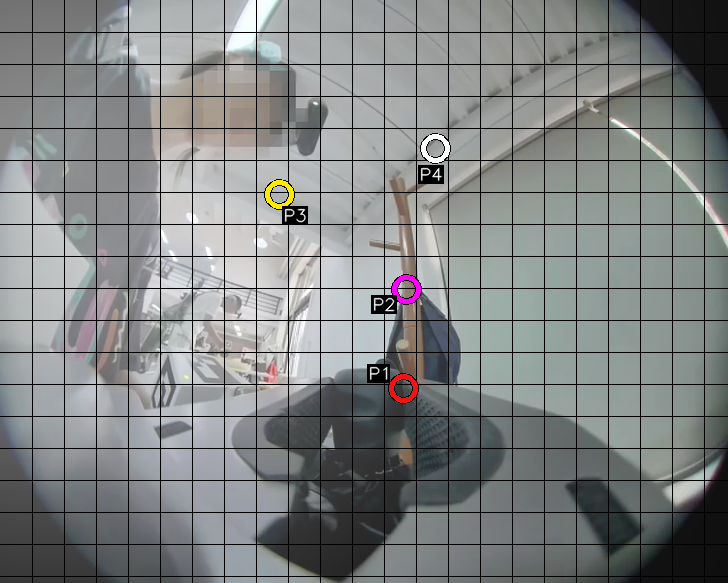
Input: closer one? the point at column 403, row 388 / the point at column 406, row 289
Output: The point at column 403, row 388
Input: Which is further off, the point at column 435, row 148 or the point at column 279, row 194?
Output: The point at column 279, row 194
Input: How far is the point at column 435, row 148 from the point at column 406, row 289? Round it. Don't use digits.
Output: Six feet
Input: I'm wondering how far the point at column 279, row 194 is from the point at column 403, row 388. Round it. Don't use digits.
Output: Eight feet
